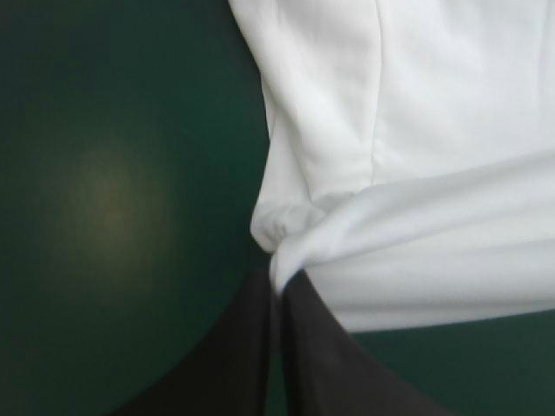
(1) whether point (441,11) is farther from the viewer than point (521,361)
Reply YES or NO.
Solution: NO
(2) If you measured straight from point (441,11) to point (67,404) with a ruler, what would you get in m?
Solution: 0.289
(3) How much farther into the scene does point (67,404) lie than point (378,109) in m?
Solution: 0.045
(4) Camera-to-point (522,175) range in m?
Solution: 0.213
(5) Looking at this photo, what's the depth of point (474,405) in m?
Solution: 0.256
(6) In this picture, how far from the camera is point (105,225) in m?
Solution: 0.241
